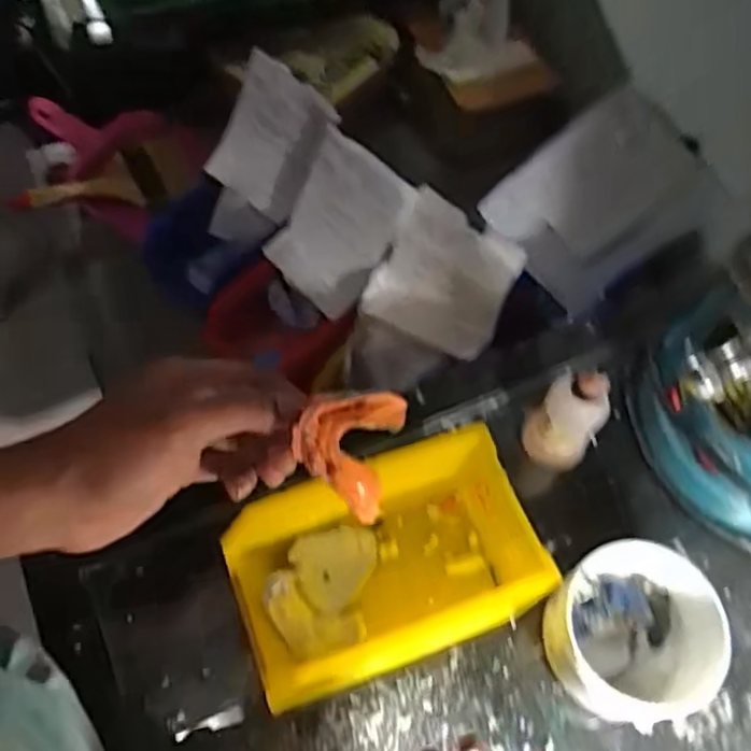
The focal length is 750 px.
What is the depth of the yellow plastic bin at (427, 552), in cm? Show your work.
Edge pixels: (241, 616), (523, 509)
Physical size ≈ 18.1 cm
Size in pixels = √((523 − 241)² + (616 − 509)²) = 302 px
Depth = focal length × physical size ÷ size in pixels = 750 × 18.1 ÷ 302 = 45.0 cm
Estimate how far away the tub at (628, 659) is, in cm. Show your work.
Edge pixels: (541, 637), (731, 637)
Physical size ≈ 11.6 cm
Size in pixels = 731 − 541 = 190 px
Depth = focal length × physical size ÷ size in pixels = 750 × 11.6 ÷ 190 = 45.8 cm
